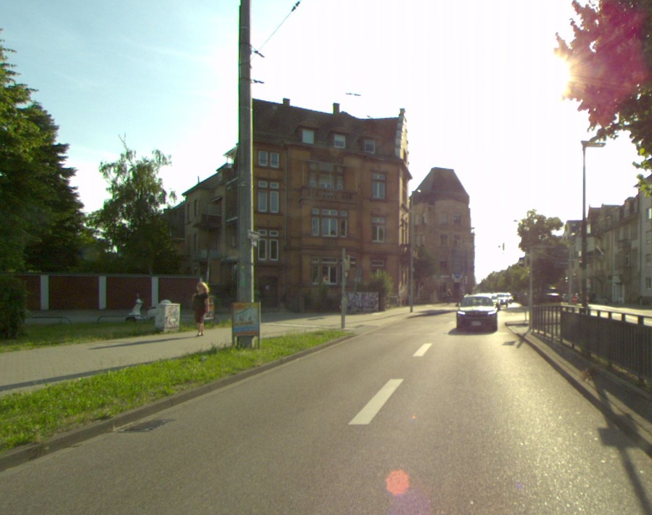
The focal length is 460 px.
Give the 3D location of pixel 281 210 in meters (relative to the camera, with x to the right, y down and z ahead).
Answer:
(-2.79, -3.49, 38.74)

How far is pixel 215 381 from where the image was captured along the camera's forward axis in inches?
373

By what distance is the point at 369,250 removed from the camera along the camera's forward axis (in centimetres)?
3999

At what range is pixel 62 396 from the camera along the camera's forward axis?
8.18 metres

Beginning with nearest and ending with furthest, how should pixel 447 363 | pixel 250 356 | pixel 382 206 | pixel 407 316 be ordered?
pixel 447 363 < pixel 250 356 < pixel 407 316 < pixel 382 206

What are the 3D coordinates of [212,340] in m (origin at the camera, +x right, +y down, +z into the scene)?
(-3.27, 2.67, 16.04)

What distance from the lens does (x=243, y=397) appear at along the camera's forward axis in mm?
8556

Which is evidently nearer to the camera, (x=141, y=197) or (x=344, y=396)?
(x=344, y=396)

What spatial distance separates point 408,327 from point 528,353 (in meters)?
11.4

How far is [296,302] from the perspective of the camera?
32.4 metres

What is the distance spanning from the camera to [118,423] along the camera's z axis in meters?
6.88

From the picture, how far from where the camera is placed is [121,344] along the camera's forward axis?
15.2 m

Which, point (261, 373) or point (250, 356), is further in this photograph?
point (250, 356)

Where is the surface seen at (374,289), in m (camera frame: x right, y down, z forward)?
(3.75, 2.27, 33.57)

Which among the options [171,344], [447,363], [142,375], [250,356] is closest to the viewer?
[142,375]

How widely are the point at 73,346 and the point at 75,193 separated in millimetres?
49995

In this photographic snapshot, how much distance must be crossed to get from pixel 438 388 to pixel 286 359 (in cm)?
491

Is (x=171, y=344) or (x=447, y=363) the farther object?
(x=171, y=344)

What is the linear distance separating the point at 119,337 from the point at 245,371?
757cm

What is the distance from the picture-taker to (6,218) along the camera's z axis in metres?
22.5

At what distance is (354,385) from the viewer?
8.74 m

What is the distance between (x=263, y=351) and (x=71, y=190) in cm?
5358

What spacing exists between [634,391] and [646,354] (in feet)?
2.44
